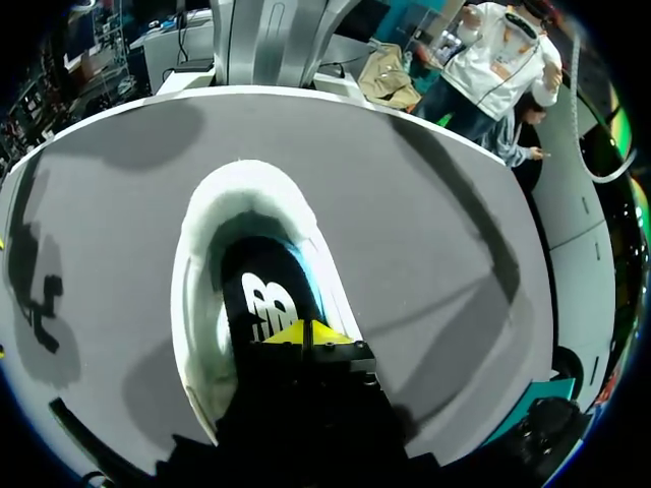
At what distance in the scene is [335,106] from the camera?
0.946ft

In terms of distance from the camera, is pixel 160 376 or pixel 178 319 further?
pixel 160 376

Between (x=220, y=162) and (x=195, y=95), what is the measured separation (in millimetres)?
165

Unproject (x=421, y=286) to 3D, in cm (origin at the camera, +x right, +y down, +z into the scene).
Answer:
(11.3, 4.7, 21.3)

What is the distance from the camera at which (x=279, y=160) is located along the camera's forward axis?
0.22m

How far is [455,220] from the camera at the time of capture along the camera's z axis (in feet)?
0.89

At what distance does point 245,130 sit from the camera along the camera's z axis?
0.22m

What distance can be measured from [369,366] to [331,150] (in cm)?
23.7

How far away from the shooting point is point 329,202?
21.6 cm

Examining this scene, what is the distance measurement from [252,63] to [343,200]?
19.85 inches

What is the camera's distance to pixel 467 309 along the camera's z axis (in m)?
0.22

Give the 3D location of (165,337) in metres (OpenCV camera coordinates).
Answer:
(-0.124, 0.076, 0.130)

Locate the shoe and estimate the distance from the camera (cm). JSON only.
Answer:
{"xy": [194, 306], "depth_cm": 8.3}

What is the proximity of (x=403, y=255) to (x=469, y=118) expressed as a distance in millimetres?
886

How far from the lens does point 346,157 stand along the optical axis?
0.25 m

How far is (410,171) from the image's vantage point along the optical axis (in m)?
0.28

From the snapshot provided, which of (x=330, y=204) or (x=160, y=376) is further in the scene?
(x=330, y=204)

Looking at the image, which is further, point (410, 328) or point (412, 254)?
point (412, 254)
